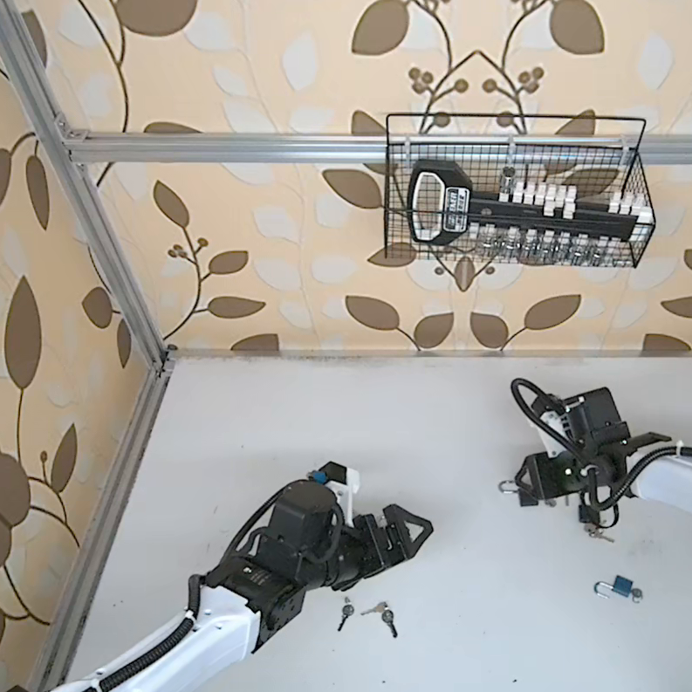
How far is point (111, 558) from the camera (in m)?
0.976
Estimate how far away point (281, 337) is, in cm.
124.7
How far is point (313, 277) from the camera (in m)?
1.137
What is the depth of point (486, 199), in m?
0.851
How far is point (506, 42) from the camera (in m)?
0.842
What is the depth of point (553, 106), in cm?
90.4
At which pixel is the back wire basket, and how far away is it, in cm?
(510, 190), 83.5 cm
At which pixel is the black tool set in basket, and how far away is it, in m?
(443, 205), 0.860 m
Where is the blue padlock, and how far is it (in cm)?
(618, 587), 92.9 cm
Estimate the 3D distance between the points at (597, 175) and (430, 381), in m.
0.466
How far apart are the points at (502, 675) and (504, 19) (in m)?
0.855
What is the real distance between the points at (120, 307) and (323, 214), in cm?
42.3
